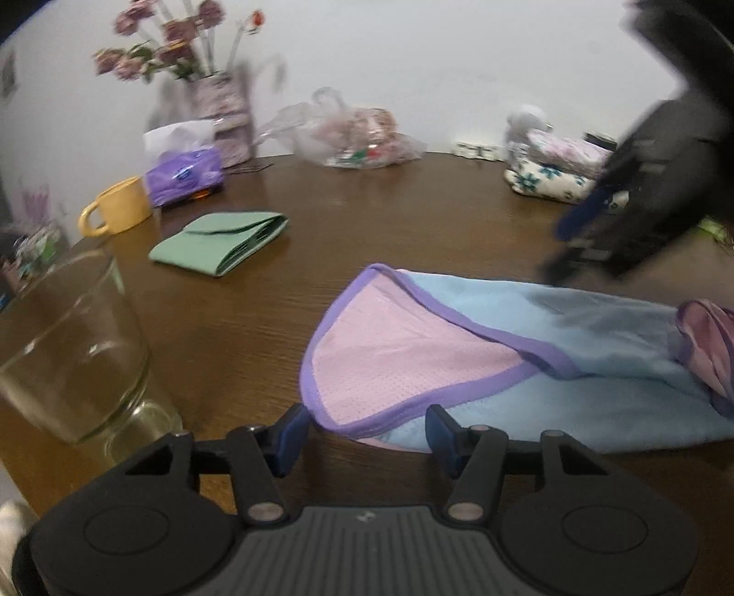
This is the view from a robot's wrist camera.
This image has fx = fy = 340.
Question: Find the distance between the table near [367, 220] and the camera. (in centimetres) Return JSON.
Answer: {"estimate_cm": 36.1}

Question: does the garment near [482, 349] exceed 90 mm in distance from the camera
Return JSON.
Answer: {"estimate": true}

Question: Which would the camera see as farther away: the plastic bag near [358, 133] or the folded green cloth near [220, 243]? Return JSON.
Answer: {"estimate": "plastic bag"}

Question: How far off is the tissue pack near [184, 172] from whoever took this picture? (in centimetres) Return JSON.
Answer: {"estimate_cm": 46.3}

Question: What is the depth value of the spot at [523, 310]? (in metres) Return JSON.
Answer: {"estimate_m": 0.224}

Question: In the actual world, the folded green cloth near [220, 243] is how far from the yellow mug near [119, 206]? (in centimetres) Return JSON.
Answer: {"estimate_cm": 31.9}

